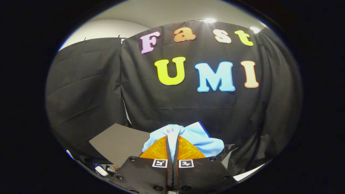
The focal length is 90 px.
> For the grey flat panel at (118, 142) and the point at (152, 49), which is farther from the camera?
Of the grey flat panel at (118, 142) and the point at (152, 49), the more distant from the viewpoint is the point at (152, 49).
> For the point at (129, 43) and the point at (206, 44), which is farther from the camera?
Of the point at (129, 43) and the point at (206, 44), the more distant from the viewpoint is the point at (129, 43).
> For the point at (212, 52) and the point at (213, 137), which is farther from the camera?
Of the point at (212, 52) and the point at (213, 137), the more distant from the viewpoint is the point at (213, 137).
> Where along the depth axis is the point at (110, 117), counting from the camera? Give it in centimeters.
From the look of it, the point at (110, 117) is 82.4 centimetres from the camera.
> From this vantage point, how far off is the point at (138, 82)? Give it in centimeters.
The estimated depth of the point at (138, 82) from the camera is 91.2 centimetres.
> Roughly how far is the grey flat panel at (118, 142) from the point at (110, 117) in the actual scene? Give it in centimeters.
The segment joining the grey flat panel at (118, 142) and the point at (110, 117) has a length of 65.9 centimetres.
> Next, the distance between the point at (213, 137) and the point at (152, 49). Give it in centimeters.
The point at (152, 49) lies at a distance from the point at (213, 137) of about 133.6 centimetres.
